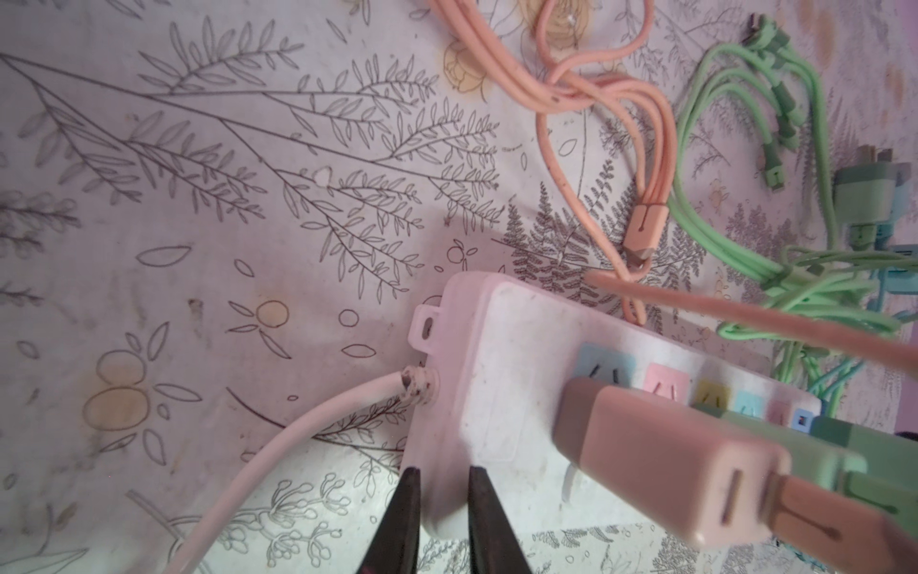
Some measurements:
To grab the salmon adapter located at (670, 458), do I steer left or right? Right
